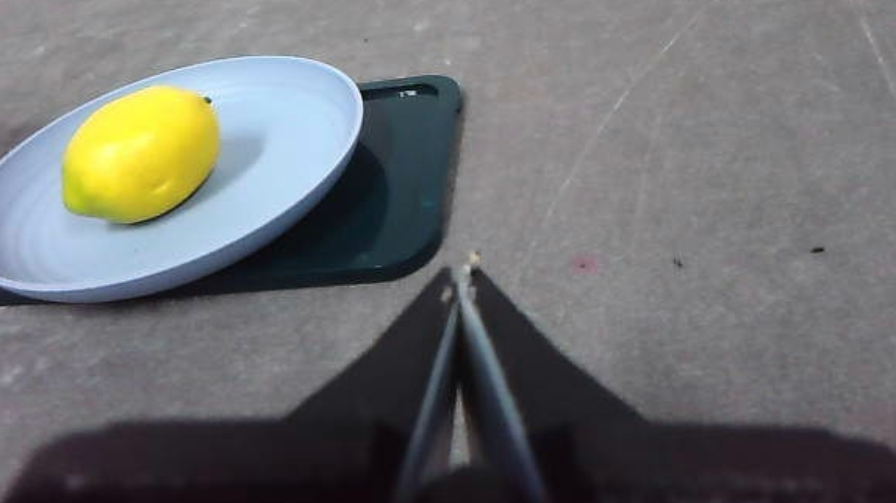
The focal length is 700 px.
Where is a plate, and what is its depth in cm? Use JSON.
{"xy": [293, 144], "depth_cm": 37.8}
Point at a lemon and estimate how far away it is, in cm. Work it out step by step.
Pixel: (143, 153)
Edges: (140, 89), (140, 222)
Apparent size = 222 - 89 = 133 px
Actual size ≈ 6.5 cm
Depth = focal length · actual size / apparent size = 700 · 6.5 / 133 = 34.2 cm
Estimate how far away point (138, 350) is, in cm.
29.1
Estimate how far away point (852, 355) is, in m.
0.233
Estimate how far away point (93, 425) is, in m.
0.263
